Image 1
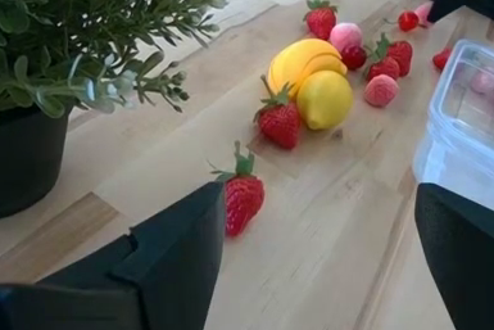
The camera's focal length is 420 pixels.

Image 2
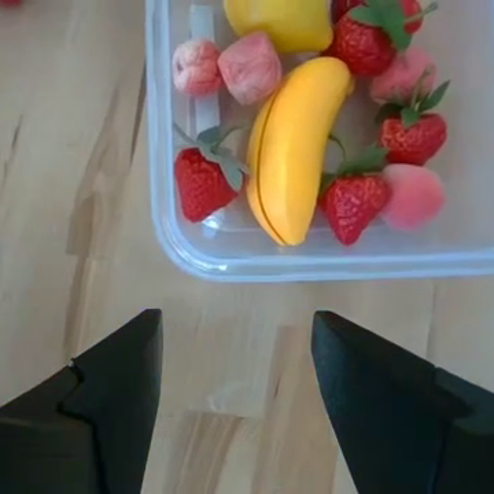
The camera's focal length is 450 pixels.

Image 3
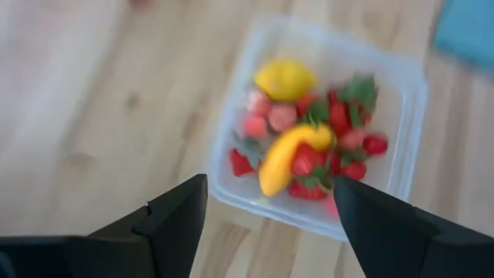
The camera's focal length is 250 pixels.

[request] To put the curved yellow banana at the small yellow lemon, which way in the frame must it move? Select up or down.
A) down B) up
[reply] B
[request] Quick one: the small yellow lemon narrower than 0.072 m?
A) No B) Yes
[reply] B
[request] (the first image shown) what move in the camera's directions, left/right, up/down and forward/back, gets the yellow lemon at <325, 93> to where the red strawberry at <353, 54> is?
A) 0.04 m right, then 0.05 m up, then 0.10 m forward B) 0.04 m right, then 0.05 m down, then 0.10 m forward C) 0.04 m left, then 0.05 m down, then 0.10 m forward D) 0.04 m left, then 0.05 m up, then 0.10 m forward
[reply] A
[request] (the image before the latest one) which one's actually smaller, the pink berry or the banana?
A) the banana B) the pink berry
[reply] B
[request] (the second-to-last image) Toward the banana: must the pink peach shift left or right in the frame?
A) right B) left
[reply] B
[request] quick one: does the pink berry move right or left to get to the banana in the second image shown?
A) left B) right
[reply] B
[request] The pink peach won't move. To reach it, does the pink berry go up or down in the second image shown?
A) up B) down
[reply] B
